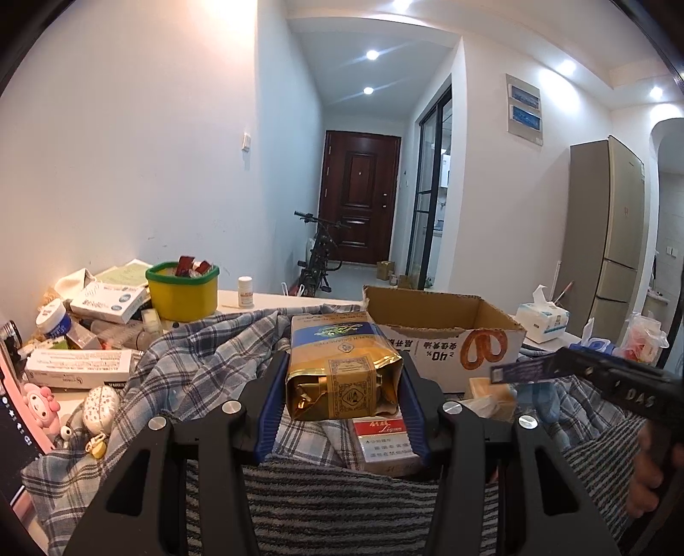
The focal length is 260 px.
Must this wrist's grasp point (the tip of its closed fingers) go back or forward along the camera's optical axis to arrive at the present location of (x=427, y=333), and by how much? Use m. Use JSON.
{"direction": "forward", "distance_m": 0.147}

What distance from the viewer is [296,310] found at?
0.434 metres

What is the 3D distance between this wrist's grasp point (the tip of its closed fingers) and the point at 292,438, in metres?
0.150

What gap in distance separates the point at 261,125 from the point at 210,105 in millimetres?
614

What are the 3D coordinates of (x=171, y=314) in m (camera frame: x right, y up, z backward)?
(-0.302, -0.046, -0.395)

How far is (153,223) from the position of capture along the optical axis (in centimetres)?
64.5

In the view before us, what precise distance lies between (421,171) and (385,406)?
319.4cm

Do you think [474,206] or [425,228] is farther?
[425,228]

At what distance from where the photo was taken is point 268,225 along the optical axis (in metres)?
1.802

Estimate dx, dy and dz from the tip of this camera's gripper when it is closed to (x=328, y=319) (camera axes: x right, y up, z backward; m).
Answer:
(-0.007, 0.018, -0.012)

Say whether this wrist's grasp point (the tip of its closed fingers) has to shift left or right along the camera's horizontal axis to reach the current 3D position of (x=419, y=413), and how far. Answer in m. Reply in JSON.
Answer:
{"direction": "right", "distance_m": 0.024}

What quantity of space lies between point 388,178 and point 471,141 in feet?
8.803

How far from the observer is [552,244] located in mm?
1444

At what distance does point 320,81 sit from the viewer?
2354mm

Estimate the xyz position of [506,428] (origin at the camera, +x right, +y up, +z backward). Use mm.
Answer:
(52, -44, -62)

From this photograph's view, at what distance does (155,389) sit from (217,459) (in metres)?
0.207

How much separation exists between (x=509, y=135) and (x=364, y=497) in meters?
1.946

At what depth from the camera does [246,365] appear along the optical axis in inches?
11.28

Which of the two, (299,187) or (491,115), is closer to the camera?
(491,115)

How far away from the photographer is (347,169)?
3852 mm

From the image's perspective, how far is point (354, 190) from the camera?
12.969 feet

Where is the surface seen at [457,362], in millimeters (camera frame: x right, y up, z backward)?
(139, -88, -286)

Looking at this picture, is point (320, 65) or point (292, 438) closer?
point (292, 438)

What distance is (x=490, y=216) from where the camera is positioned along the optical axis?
1437 millimetres

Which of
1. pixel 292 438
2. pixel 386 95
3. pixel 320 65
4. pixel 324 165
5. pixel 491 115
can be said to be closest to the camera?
pixel 292 438

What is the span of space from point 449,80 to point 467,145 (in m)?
0.870

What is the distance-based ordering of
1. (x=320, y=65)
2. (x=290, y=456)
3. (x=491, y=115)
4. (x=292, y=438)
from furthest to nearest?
(x=320, y=65) → (x=491, y=115) → (x=292, y=438) → (x=290, y=456)
